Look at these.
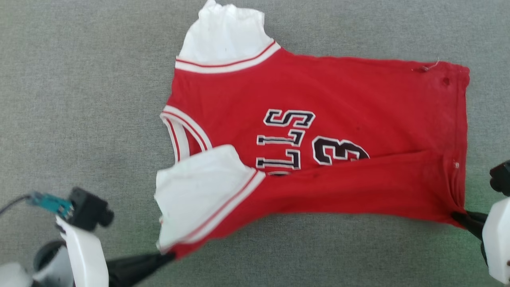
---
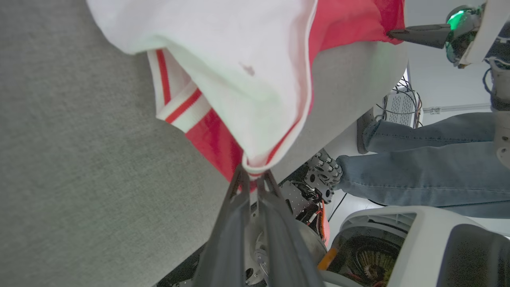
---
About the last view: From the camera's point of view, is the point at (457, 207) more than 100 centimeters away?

no

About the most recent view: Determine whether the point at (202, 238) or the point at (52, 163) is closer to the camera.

point at (52, 163)

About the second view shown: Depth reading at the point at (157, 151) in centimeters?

13.8

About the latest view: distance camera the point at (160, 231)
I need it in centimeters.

15.1

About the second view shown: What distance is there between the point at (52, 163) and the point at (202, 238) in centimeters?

12.0

